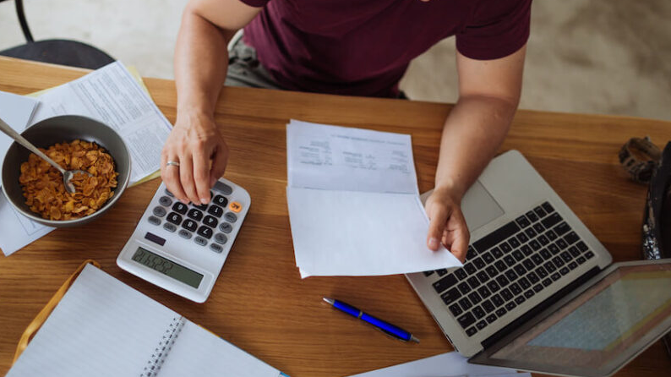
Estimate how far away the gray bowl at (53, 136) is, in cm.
78.4
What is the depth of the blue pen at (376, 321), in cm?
76.2
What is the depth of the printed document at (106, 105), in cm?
88.6
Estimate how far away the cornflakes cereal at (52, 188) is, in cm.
76.6
